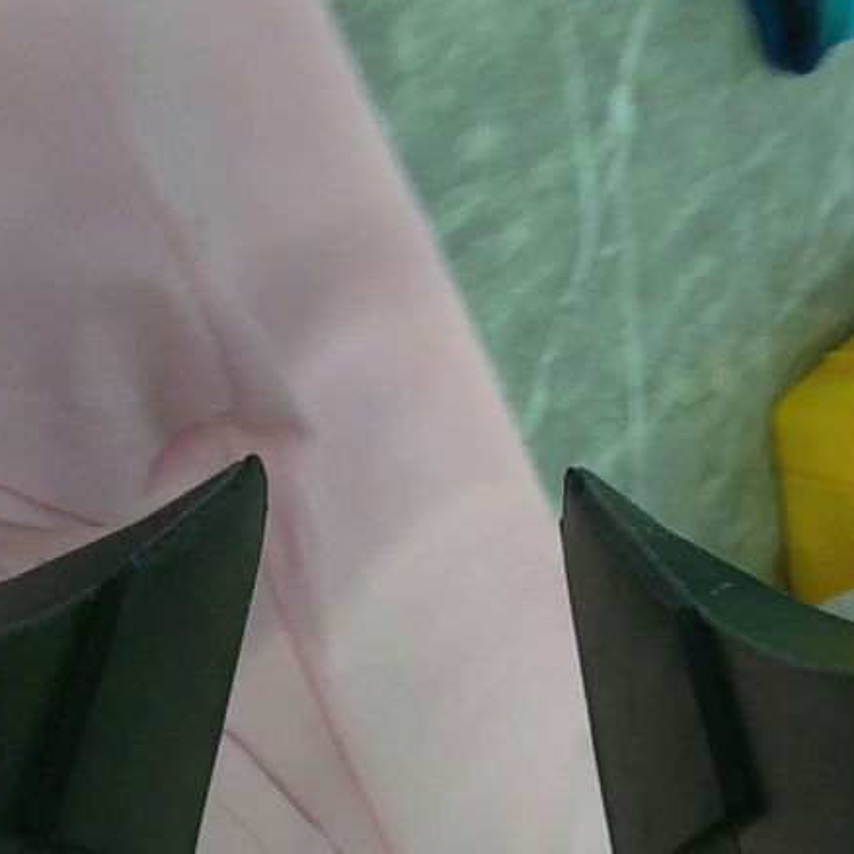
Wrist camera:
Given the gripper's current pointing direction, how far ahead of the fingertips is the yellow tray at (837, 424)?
The yellow tray: 14 centimeters.
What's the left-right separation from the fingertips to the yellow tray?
About 19 centimeters right.
